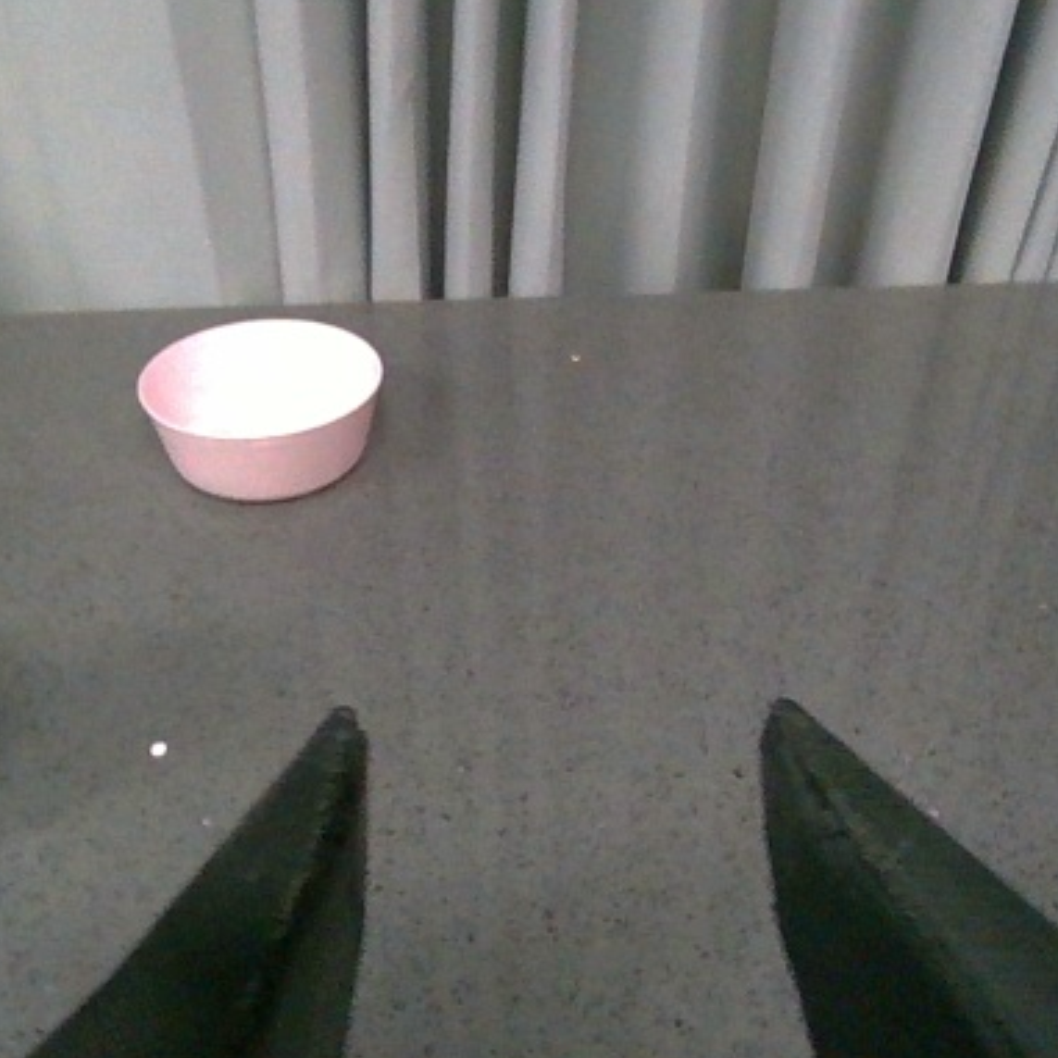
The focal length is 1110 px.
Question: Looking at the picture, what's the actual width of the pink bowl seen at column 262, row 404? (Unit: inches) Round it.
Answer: 4

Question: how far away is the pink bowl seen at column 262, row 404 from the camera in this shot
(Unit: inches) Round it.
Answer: 23

